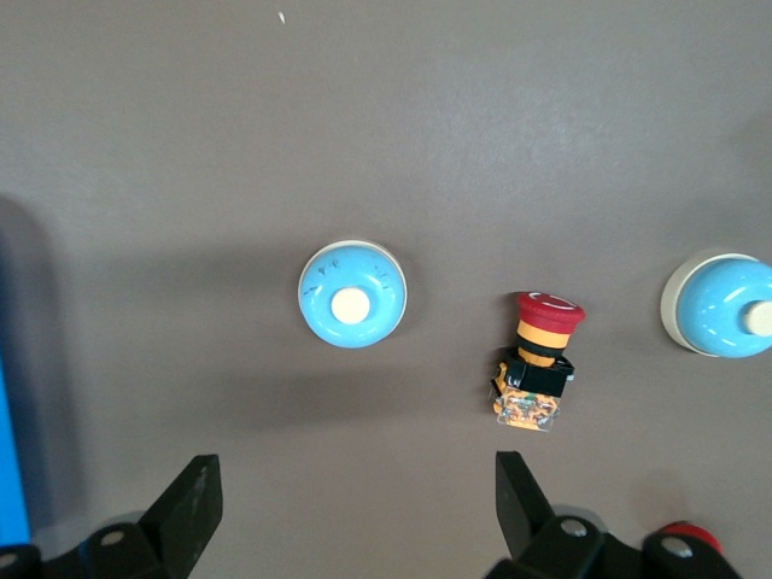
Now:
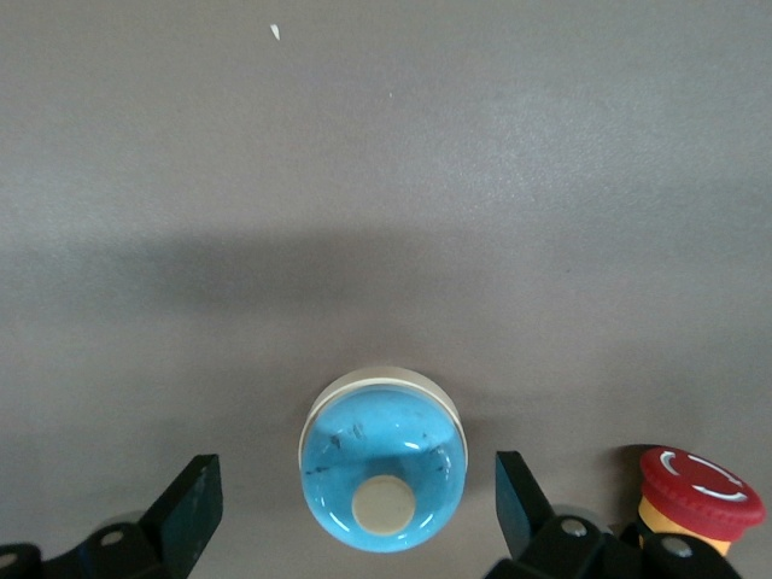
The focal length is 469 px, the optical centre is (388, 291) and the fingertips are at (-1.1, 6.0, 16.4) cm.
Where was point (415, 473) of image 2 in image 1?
[370, 287]
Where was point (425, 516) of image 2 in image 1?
[377, 315]
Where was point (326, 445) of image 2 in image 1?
[316, 274]
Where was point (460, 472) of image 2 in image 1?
[399, 292]
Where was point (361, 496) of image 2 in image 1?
[337, 298]
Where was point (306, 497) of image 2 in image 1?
[304, 310]
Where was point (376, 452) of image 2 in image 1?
[346, 274]
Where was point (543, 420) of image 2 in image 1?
[455, 276]
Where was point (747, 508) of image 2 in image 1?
[576, 312]
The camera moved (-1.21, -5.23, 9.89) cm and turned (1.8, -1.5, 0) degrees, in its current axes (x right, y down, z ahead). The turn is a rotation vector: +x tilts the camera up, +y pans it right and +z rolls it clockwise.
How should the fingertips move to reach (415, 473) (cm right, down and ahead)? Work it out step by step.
In image 1: (370, 287)
Lens distortion: small
Corrected for the turn = (370, 287) rotated by (-1.8, 1.5, 0) degrees = (382, 302)
Disparity in y = 302 - 473 = -171 px
Pixels from centre = 302 - 291 = 11 px
Depth = (focal length * move down - pixels from centre * move ahead) / disparity = (469 * (-5.23) - 11 * 9.89) / (-171) = (-2452.87 - 108.79) / (-171) = -2561.66 / (-171) = 15.0 cm
Right of the camera = (x - centre x) * depth / focal length = (415 - 388) * 15.0 / 469 = 0.9 cm
Down from the camera = (y - centre y) * depth / focal length = (473 - 291) * 15.0 / 469 = 5.8 cm
Offset = (right, down, depth) - fingertips = (0.9, 5.8, 15.0) - (-1.1, 6.0, 16.4) = (2.0, -0.2, -1.4) cm
Is that point where the fingertips would close? yes
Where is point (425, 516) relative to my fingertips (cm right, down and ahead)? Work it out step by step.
In image 1: (377, 315)
Lens distortion: small
Corrected for the turn = (377, 315) rotated by (-1.8, 1.5, 0) degrees = (389, 330)
Disparity in y = 330 - 516 = -186 px
Pixels from centre = 330 - 291 = 39 px
Depth = (focal length * move down - pixels from centre * move ahead) / disparity = (469 * (-5.23) - 39 * 9.89) / (-186) = (-2452.87 - 385.71) / (-186) = -2838.58 / (-186) = 15.3 cm
Right of the camera = (x - centre x) * depth / focal length = (425 - 388) * 15.3 / 469 = 1.2 cm
Down from the camera = (y - centre y) * depth / focal length = (516 - 291) * 15.3 / 469 = 7.3 cm
Offset = (right, down, depth) - fingertips = (1.2, 7.3, 15.3) - (-1.1, 6.0, 16.4) = (2.3, 1.3, -1.1) cm
Is that point where the fingertips would close? maybe
